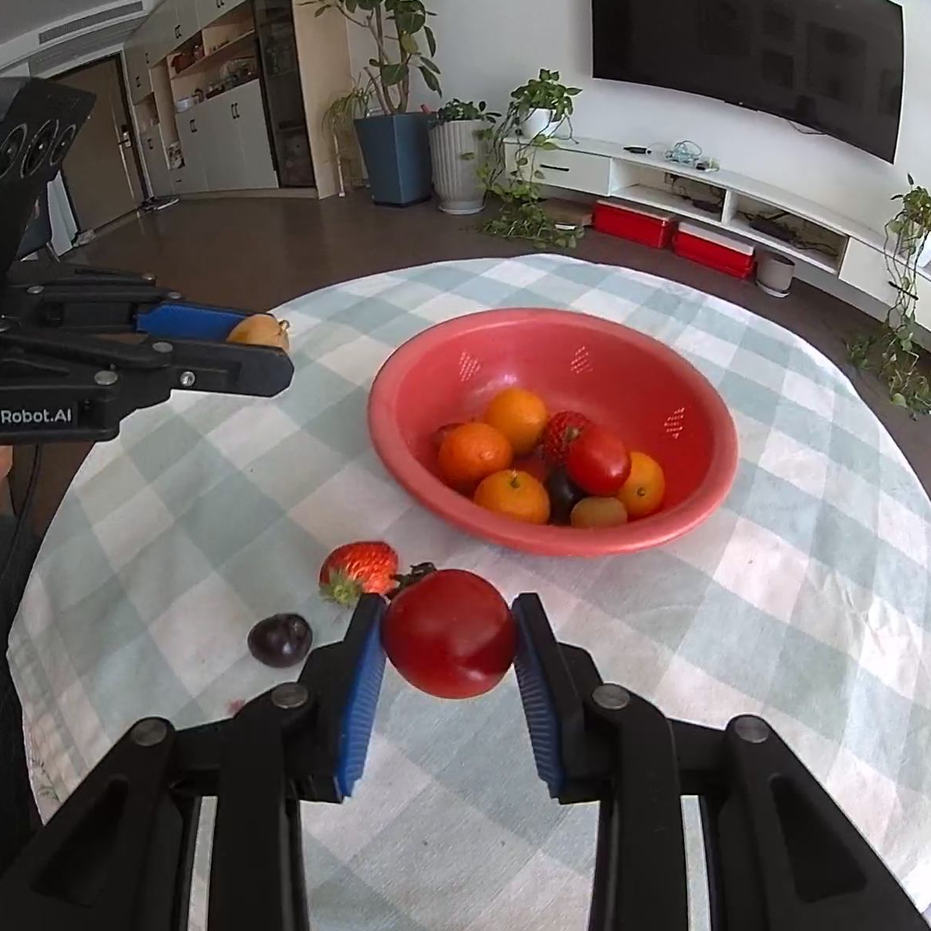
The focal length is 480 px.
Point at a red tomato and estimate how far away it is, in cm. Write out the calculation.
Position in the image: (447, 633)
Opposite edges: (398, 669), (506, 603)
Apparent size = √((506 - 398)² + (669 - 603)²) = 127 px
True size ≈ 2.9 cm
Distance = focal length · true size / apparent size = 480 · 2.9 / 127 = 11.0 cm
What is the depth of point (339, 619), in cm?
22.3
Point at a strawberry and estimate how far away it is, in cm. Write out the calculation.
Position in the image: (356, 569)
Opposite edges: (320, 585), (397, 557)
Apparent size = √((397 - 320)² + (585 - 557)²) = 82 px
True size ≈ 3.8 cm
Distance = focal length · true size / apparent size = 480 · 3.8 / 82 = 22.2 cm
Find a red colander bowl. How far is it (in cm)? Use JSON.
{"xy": [629, 382], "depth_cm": 29.1}
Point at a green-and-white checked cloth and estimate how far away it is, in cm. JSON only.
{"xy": [816, 608], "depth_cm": 20.2}
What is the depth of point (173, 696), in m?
0.192
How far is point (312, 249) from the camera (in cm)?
197.9
